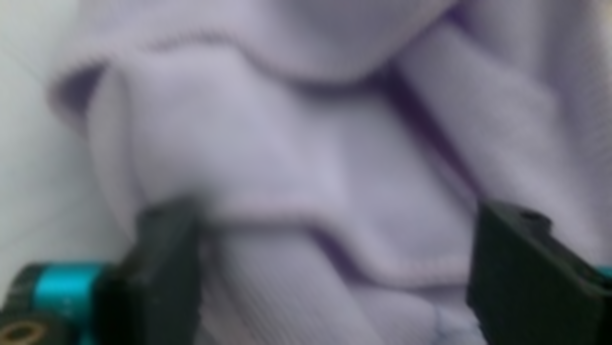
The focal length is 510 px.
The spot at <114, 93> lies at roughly 10.8 centimeters from the camera.
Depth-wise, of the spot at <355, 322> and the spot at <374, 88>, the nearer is the spot at <355, 322>.
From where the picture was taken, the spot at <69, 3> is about 24.0 centimeters away.
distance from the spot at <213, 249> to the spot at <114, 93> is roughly 4.3 centimeters
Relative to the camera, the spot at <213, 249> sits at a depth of 9.0 centimeters.
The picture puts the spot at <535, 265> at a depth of 7.7 centimeters.
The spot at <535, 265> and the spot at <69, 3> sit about 23.7 centimeters from each other.
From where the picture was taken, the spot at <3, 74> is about 19.5 centimeters away.
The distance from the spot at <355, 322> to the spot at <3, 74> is 17.8 centimeters.
